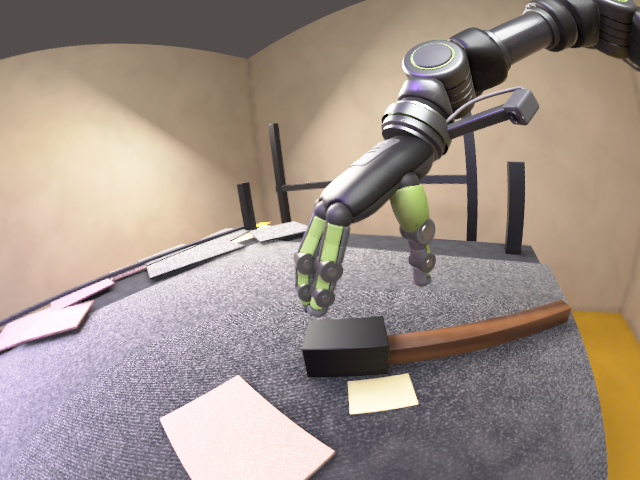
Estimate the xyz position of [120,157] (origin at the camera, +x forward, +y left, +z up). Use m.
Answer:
(1.396, 1.558, 0.644)

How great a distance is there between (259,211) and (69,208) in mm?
1923

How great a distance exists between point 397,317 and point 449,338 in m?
0.14

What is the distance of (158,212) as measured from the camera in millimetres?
1732

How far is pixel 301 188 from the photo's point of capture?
1.50m

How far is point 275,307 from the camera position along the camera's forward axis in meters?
0.55

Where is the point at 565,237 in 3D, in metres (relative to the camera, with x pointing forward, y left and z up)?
(1.081, -1.682, 0.017)

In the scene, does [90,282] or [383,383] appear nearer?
[383,383]

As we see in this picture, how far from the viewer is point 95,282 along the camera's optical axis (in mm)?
754

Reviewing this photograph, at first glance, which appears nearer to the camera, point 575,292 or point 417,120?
point 417,120

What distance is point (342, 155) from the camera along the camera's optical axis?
1.96 metres

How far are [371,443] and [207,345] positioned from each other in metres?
0.35

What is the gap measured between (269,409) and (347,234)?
263 mm

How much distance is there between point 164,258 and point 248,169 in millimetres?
1681

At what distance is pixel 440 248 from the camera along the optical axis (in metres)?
0.79

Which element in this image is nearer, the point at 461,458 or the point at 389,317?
the point at 461,458

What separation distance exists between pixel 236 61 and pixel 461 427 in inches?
122.76

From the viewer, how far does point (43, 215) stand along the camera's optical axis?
920 mm

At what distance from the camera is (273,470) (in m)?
0.18

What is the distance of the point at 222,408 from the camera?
0.868ft

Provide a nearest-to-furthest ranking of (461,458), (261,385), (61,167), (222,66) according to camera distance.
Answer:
(461,458)
(261,385)
(61,167)
(222,66)

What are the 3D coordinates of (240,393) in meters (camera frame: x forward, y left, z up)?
(0.294, 0.115, -0.222)

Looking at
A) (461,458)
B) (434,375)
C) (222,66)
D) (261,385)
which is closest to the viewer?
(461,458)
